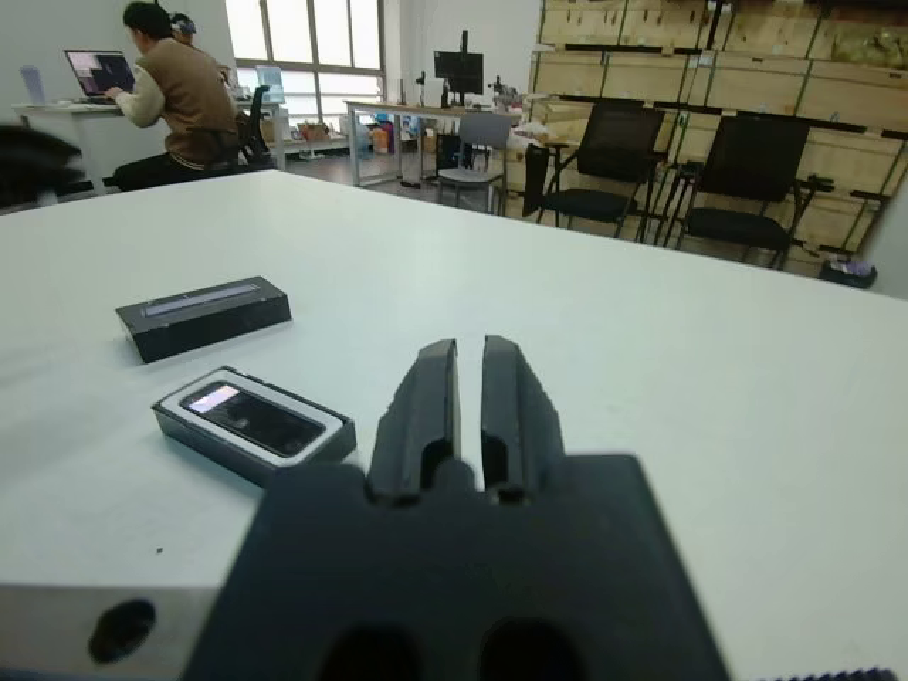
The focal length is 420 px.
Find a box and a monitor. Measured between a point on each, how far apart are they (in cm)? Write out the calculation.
Box: pixel (180, 322), depth ≈ 31.7 cm
Monitor: pixel (100, 71), depth ≈ 219.0 cm
Difference in the image plane ≈ 236.3 cm
Depth difference = 219.0 − 31.7 = 187.3 cm
Total distance = √(difference in the image plane² + depth difference²) = √(236.3² + 187.3²) = 301.5 cm
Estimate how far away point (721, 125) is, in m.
2.151
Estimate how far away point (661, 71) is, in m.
2.418
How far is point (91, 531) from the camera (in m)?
0.189
